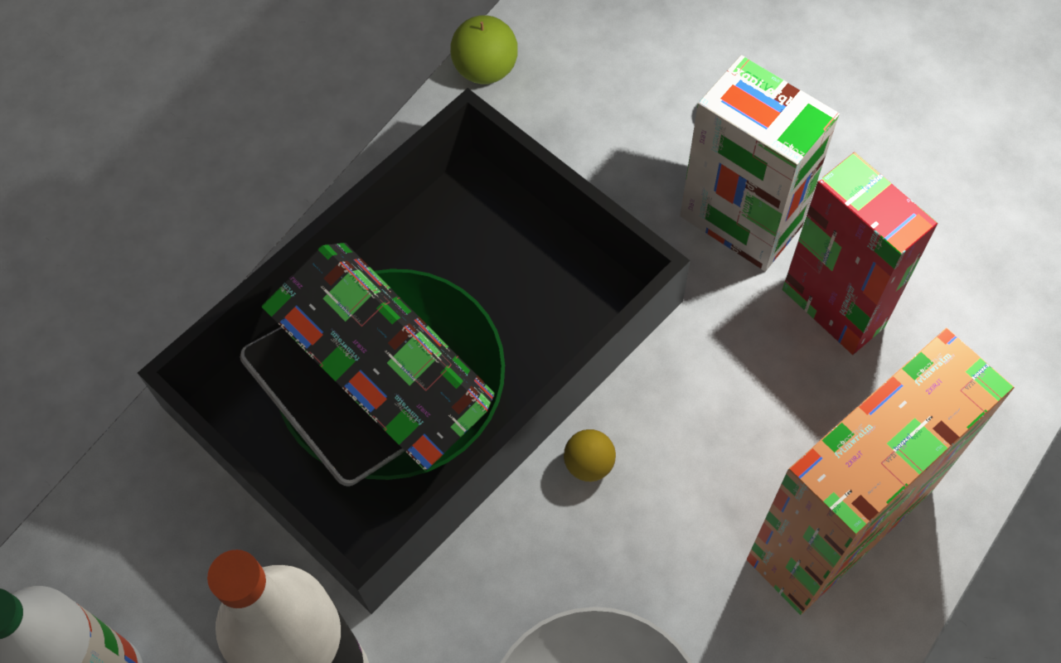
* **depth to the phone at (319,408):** 40.7 inches
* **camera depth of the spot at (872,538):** 37.9 inches
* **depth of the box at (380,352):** 38.0 inches
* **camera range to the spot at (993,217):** 46.3 inches
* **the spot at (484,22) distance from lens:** 47.8 inches
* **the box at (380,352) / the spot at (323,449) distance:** 4.2 inches
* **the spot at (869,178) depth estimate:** 38.9 inches
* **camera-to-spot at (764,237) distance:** 43.8 inches
